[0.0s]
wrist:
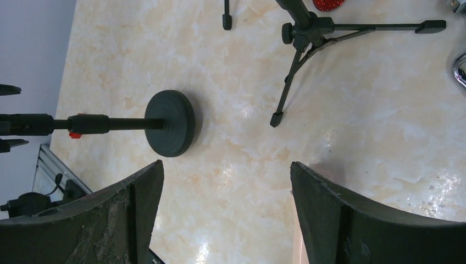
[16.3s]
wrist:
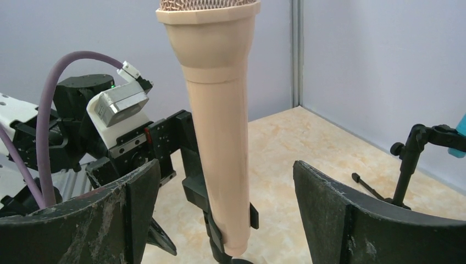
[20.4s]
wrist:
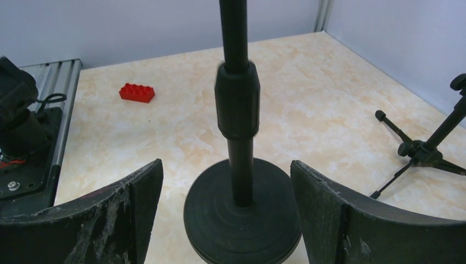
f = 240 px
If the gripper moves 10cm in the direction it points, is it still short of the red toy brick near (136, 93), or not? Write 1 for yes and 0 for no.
1

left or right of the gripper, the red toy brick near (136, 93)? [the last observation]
Left

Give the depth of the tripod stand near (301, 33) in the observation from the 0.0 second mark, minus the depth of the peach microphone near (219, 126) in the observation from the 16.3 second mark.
10.0cm

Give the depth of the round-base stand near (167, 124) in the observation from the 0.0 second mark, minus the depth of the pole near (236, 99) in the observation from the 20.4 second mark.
26.3cm

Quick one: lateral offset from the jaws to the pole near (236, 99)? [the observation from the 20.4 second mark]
Right by 0.5cm

